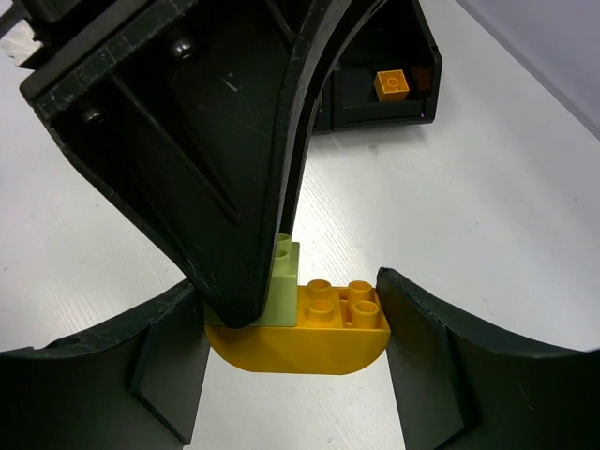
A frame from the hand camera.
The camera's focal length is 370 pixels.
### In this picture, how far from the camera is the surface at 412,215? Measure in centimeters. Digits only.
40.3

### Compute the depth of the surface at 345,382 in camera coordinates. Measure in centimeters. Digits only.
34.0

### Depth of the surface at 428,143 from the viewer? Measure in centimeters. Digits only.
43.7

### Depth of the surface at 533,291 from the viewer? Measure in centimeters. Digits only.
38.1

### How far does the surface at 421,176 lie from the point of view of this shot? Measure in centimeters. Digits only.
42.1

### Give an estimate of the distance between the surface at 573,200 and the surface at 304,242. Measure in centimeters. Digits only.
31.8

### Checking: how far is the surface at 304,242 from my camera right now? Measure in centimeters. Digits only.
38.4

